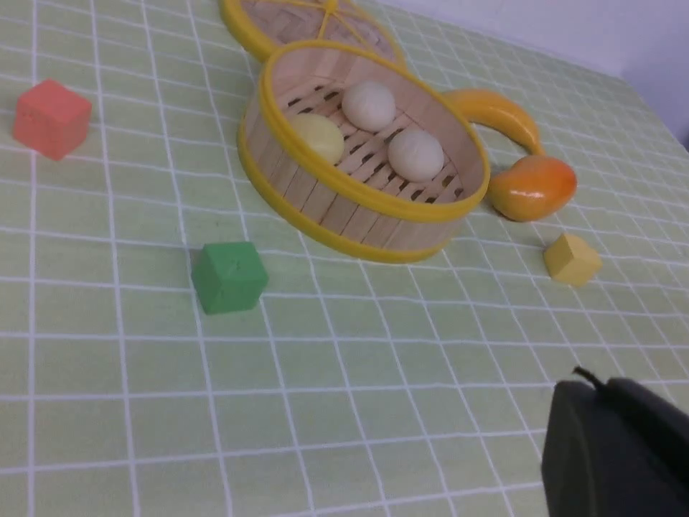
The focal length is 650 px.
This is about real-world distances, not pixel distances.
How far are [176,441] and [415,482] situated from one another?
157 millimetres

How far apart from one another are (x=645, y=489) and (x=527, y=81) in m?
1.043

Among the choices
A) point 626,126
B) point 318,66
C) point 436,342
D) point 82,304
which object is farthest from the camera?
point 626,126

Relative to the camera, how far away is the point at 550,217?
75.8cm

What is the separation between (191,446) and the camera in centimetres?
36.5

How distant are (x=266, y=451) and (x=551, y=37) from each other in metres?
0.989

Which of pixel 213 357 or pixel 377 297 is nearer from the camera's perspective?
pixel 213 357

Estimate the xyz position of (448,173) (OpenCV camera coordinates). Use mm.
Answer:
(97, -79, 604)

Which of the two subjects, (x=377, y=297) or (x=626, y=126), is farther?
(x=626, y=126)

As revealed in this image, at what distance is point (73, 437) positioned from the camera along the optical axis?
1.110 ft

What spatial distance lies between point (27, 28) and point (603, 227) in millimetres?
660

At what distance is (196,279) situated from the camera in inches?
17.13

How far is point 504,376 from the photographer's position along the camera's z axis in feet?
1.746

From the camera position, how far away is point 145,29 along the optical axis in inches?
24.98

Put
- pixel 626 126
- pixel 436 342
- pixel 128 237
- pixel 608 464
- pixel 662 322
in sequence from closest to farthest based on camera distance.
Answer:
pixel 608 464 → pixel 128 237 → pixel 436 342 → pixel 662 322 → pixel 626 126

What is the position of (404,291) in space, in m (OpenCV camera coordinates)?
(0.050, 0.028, 0.545)

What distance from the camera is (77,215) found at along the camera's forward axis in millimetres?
440

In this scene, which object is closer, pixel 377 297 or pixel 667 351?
pixel 377 297

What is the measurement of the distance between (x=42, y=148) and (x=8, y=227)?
77 millimetres

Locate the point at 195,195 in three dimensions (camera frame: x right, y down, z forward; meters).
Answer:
(-0.116, -0.049, 0.507)

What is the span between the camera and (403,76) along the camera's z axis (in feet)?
2.082

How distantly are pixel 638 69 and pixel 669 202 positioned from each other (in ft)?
1.284

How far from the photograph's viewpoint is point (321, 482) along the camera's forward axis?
0.387 metres
